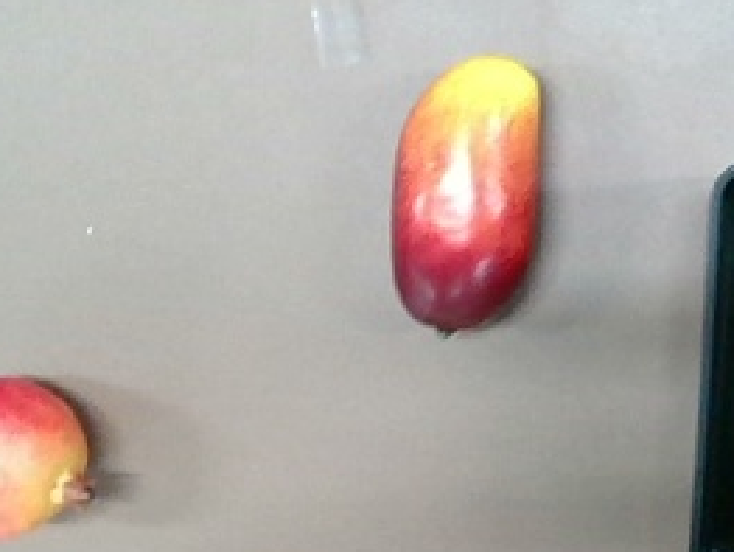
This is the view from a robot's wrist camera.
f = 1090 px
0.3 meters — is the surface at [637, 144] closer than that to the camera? No.
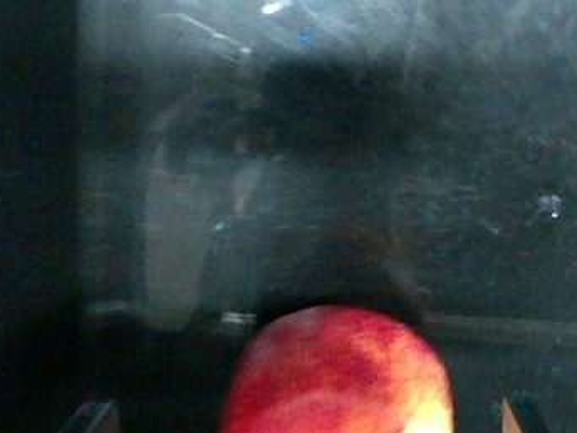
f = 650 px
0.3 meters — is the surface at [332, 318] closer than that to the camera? Yes.
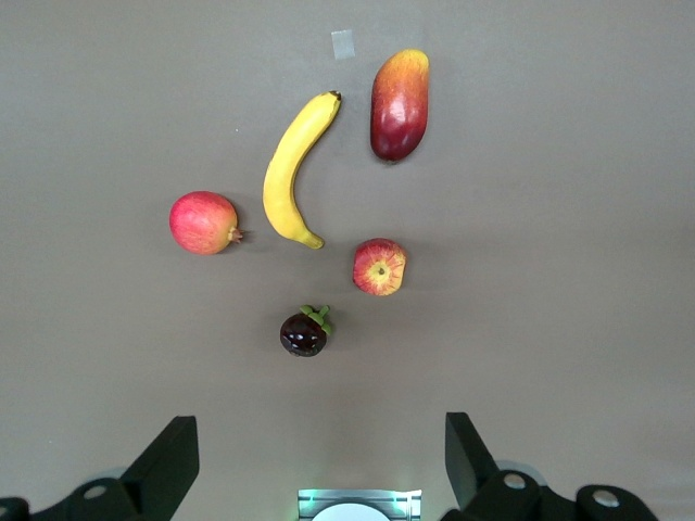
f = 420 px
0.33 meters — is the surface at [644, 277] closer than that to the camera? No.
